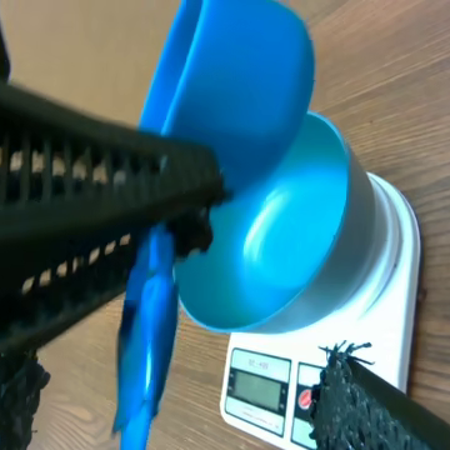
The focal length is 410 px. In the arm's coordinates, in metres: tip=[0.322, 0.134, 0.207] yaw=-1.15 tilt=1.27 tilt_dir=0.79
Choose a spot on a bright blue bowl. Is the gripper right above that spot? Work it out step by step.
Bright blue bowl: pixel (229, 98)
Going straight down, the gripper lands at: (181, 372)
Gap right in the image ≈ 0.028 m
Gap up in the image ≈ 0.070 m
Image right, in the arm's axes = (cos(yaw), sin(yaw)) = (cos(-1.15), sin(-1.15)) = (0.408, -0.913)
Image up, in the arm's axes = (-sin(yaw), cos(yaw)) = (0.913, 0.408)
Move = gap right × image right + gap up × image up = 0.028 × (0.408, -0.913) + 0.070 × (0.913, 0.408) = (0.075, 0.003) m
Goal = tip + move = (0.322, 0.134) + (0.075, 0.003) = (0.397, 0.137) m
Distance to move = √(0.075² + 0.003²) = 0.075 m
Lined up (within 0.02 m)? 0.075 ≥ 0.02, so no
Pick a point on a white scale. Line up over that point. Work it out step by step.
White scale: pixel (276, 361)
Going straight down, the gripper lands at: (181, 372)
Gap right in the image ≈ -0.120 m (as if seen from straight overhead; perspective puts the point's pixel right of the landing spot)
Gap up in the image ≈ 0.081 m
Image right, in the arm's axes = (cos(yaw), sin(yaw)) = (cos(-1.15), sin(-1.15)) = (0.408, -0.913)
Image up, in the arm's axes = (-sin(yaw), cos(yaw)) = (0.913, 0.408)
Move = gap right × image right + gap up × image up = -0.120 × (0.408, -0.913) + 0.081 × (0.913, 0.408) = (0.025, 0.143) m
Goal = tip + move = (0.322, 0.134) + (0.025, 0.143) = (0.347, 0.277) m
Distance to move = √(0.025² + 0.143²) = 0.145 m
Already lined up (within 0.02 m)? 0.145 ≥ 0.02, so no
